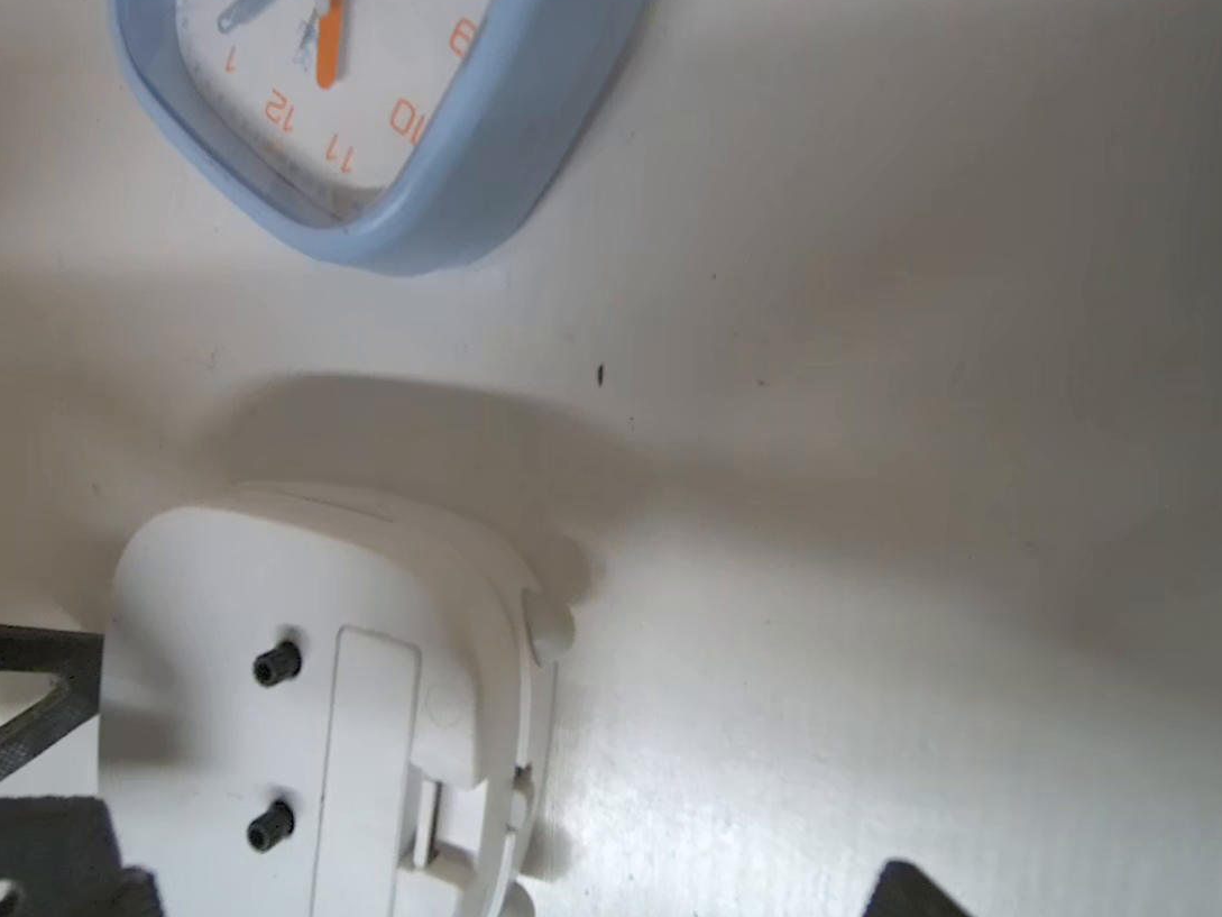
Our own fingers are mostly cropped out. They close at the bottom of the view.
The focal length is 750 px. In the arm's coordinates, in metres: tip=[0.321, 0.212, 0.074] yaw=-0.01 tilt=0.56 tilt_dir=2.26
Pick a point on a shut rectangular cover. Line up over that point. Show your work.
Shut rectangular cover: pixel (363, 790)
Spot straight below the gripper: (623, 730)
Offset right in the picture ≈ -0.042 m
Offset up in the picture ≈ -0.005 m
Picture right, in the arm's axes = (cos(yaw), sin(yaw)) = (cos(-0.01), sin(-0.01)) = (1.000, -0.010)
Picture up, in the arm's axes = (-sin(yaw), cos(yaw)) = (0.010, 1.000)
Move = offset right × picture right + offset up × picture up = -0.042 × (1.000, -0.010) + (-0.005) × (0.010, 1.000) = (-0.042, -0.005) m
Target = tip + move = (0.321, 0.212) + (-0.042, -0.005) = (0.279, 0.207) m
Length of the move = √((-0.042)² + (-0.005)²) = 0.042 m
Lined up before the move (within 0.02 m)? 0.042 ≥ 0.02, so no
